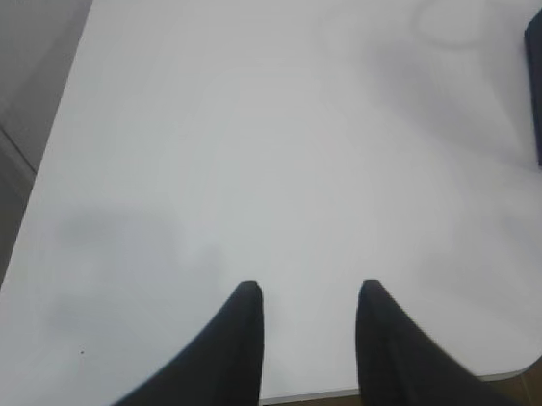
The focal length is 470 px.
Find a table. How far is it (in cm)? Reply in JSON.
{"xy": [234, 167], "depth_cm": 48.4}
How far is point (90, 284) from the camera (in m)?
0.406
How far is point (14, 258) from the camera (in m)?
0.420
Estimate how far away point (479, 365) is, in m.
0.364
